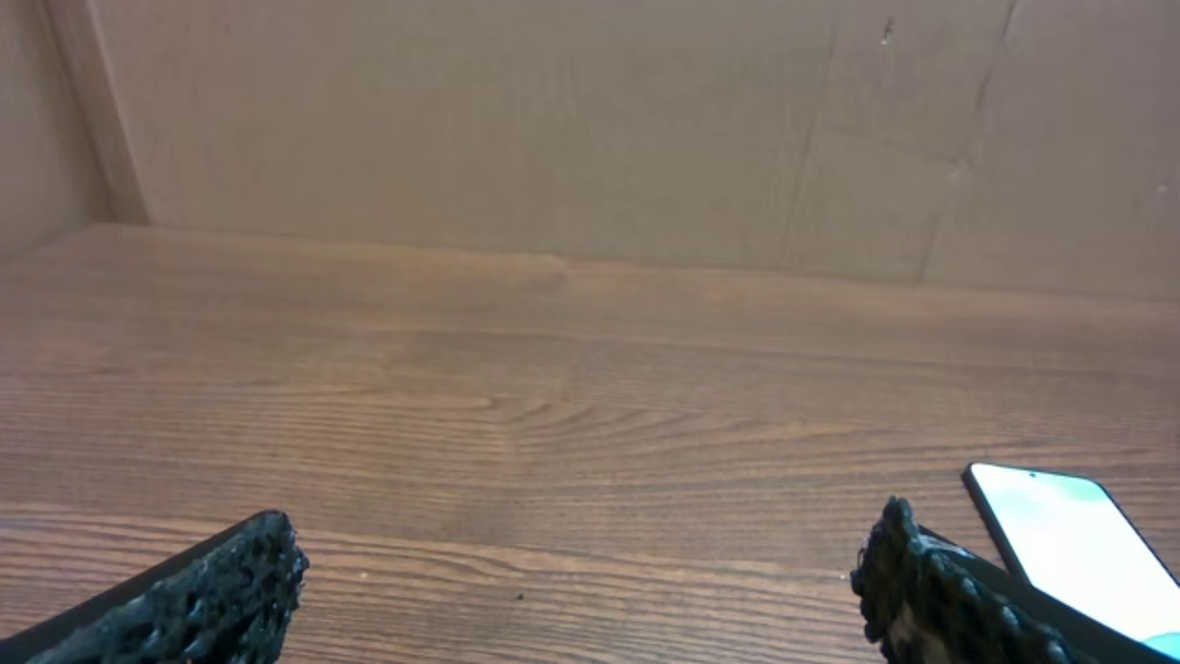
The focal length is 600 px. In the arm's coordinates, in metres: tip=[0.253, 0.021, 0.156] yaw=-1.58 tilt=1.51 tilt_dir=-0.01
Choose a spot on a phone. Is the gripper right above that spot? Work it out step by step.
Phone: pixel (1075, 550)
Where the gripper would land: below the picture
Offset right in the picture: about 0.264 m
Offset up in the picture: about 0.145 m
Picture right, in the arm's axes = (cos(yaw), sin(yaw)) = (cos(-1.58), sin(-1.58)) = (-0.009, -1.000)
Picture up, in the arm's axes = (-sin(yaw), cos(yaw)) = (1.000, -0.009)
Move = offset right * picture right + offset up * picture up = 0.264 * (-0.009, -1.000) + 0.145 * (1.000, -0.009) = (0.143, -0.265) m
Target = tip + move = (0.253, 0.021) + (0.143, -0.265) = (0.396, -0.244) m
Distance to move = sqrt(0.143^2 + (-0.265)^2) = 0.301 m
Lined up (within 0.02 m)? 0.301 >= 0.02, so no
